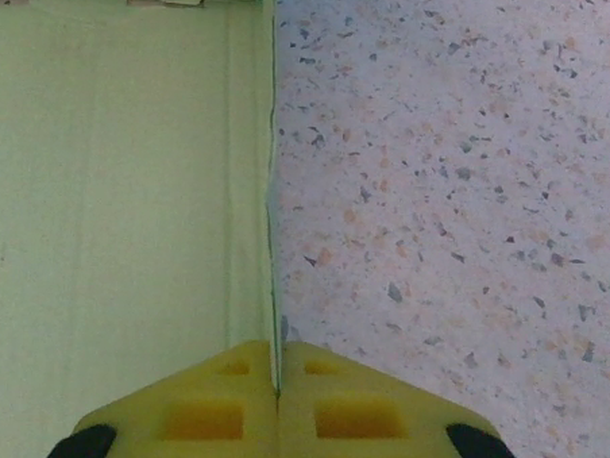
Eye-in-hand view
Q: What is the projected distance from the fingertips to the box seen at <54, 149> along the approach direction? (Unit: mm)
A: 43
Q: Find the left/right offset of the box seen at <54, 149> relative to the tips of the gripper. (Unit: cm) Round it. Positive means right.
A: -5
